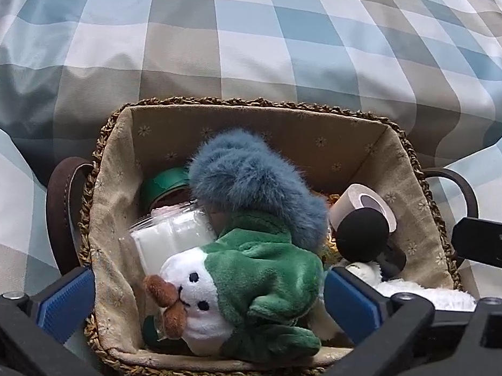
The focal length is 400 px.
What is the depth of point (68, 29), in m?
0.311
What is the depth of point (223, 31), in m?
0.341
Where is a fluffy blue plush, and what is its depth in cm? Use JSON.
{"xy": [236, 172], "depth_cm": 22.6}
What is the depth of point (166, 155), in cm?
29.4
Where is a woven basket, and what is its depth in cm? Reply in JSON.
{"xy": [338, 148], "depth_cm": 31.4}
